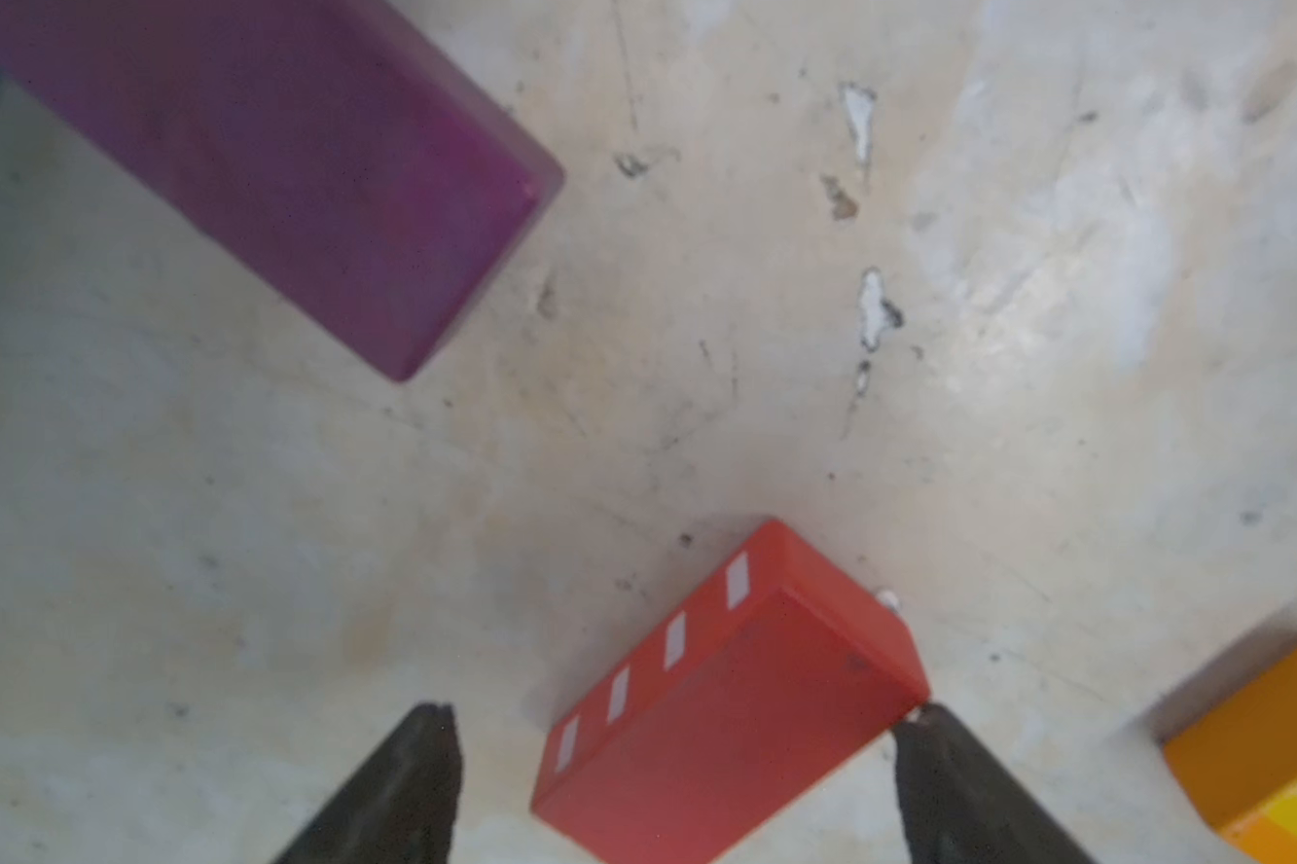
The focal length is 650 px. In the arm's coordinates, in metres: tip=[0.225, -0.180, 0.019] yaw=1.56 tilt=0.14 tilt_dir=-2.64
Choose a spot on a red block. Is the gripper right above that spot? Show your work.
Red block: pixel (775, 670)
Spot straight below the gripper: (655, 717)
Gap right in the picture ≈ 0.016 m
Gap up in the picture ≈ 0.014 m
Picture right, in the arm's axes = (cos(yaw), sin(yaw)) = (cos(1.56), sin(1.56)) = (0.011, 1.000)
Picture up, in the arm's axes = (-sin(yaw), cos(yaw)) = (-1.000, 0.011)
Move = gap right · picture right + gap up · picture up = 0.016 · (0.011, 1.000) + 0.014 · (-1.000, 0.011) = (-0.014, 0.016) m
Target = tip + move = (0.225, -0.180) + (-0.014, 0.016) = (0.211, -0.164) m
Length of the move = √((-0.014)² + 0.016²) = 0.021 m
Lined up (within 0.02 m)? 0.021 ≥ 0.02, so no
